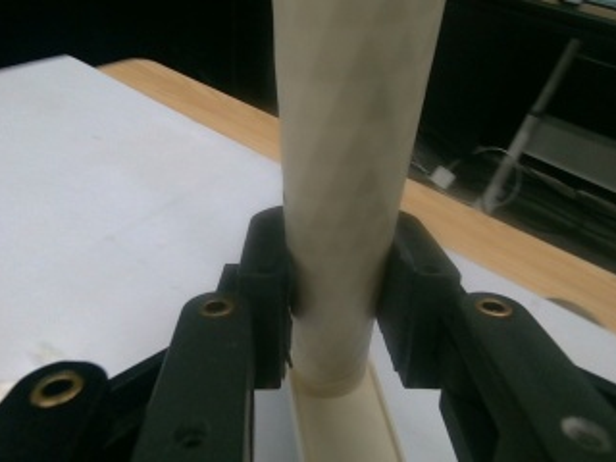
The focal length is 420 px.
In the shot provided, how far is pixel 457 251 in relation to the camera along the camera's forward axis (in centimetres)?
33.1

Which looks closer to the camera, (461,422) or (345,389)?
(461,422)

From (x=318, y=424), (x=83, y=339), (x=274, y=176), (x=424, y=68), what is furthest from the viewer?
(x=274, y=176)

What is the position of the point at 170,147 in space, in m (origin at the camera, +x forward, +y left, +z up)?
(0.349, 0.116, 0.071)

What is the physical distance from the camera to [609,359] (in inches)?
9.85

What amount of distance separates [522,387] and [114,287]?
22.6 centimetres

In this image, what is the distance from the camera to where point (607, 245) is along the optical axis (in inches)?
60.27

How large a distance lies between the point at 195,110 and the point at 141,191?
0.533ft

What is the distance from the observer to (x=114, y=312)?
221mm

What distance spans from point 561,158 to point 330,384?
4.927 ft

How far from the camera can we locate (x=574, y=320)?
0.886ft

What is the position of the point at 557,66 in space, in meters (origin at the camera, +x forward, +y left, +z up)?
(1.246, -0.735, 0.486)

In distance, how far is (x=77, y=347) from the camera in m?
0.203

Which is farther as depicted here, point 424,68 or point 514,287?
point 514,287

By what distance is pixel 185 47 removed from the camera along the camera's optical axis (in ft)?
3.901

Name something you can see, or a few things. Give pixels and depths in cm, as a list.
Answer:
- round brush [353, 174]: 7.1 cm

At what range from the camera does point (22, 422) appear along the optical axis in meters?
0.051

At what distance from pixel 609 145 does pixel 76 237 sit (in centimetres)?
147.9
